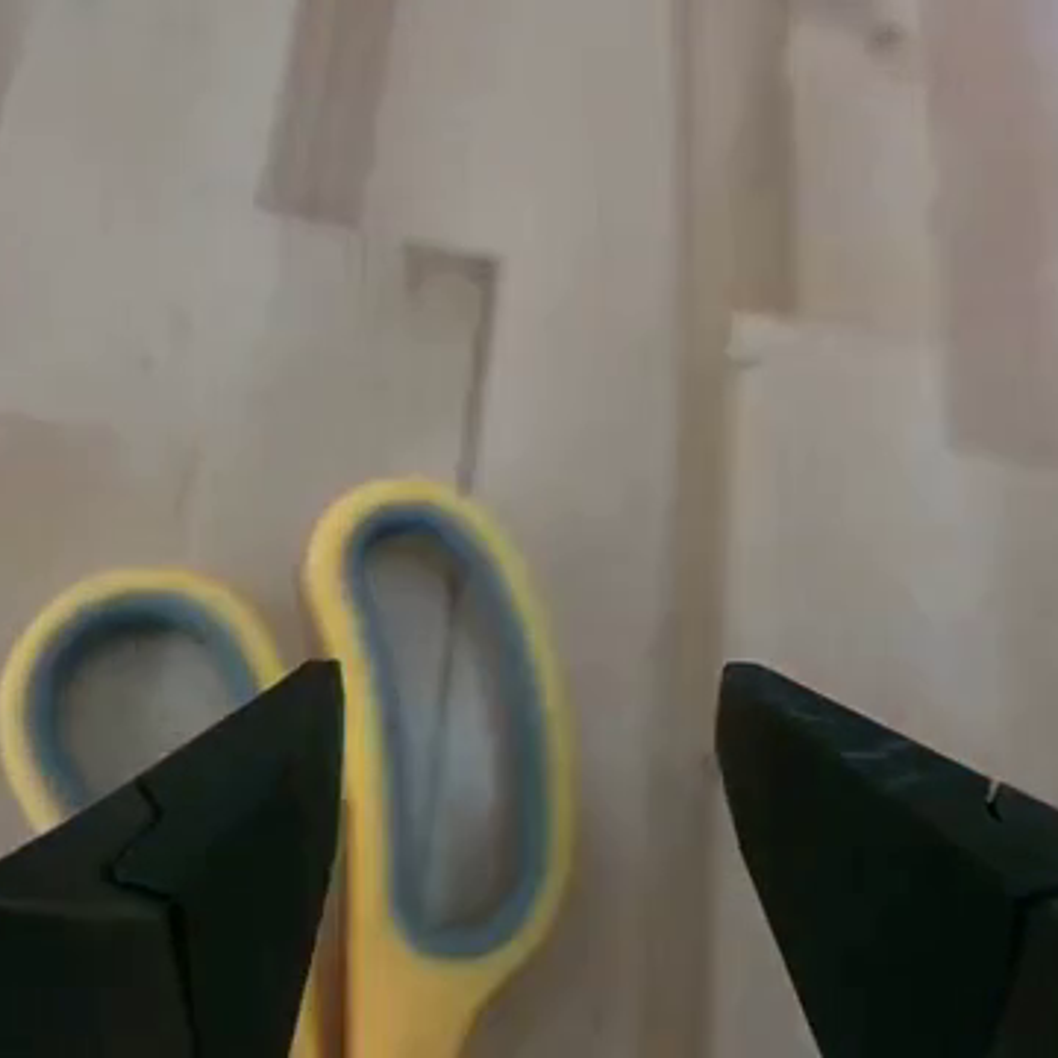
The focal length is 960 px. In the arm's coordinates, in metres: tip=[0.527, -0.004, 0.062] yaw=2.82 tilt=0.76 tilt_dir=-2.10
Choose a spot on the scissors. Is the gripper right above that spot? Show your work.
Scissors: pixel (430, 968)
Where the gripper would land: (490, 741)
Offset right in the image ≈ -0.009 m
Offset up in the image ≈ -0.028 m
Image right, in the arm's axes = (cos(yaw), sin(yaw)) = (cos(2.82), sin(2.82)) = (-0.949, 0.316)
Image up, in the arm's axes = (-sin(yaw), cos(yaw)) = (-0.316, -0.949)
Move = offset right × image right + offset up × image up = -0.009 × (-0.949, 0.316) + (-0.028) × (-0.316, -0.949) = (0.017, 0.024) m
Goal = tip + move = (0.527, -0.004) + (0.017, 0.024) = (0.544, 0.020) m
Distance to move = √(0.017² + 0.024²) = 0.029 m
Lined up (within 0.02 m)? 0.029 ≥ 0.02, so no
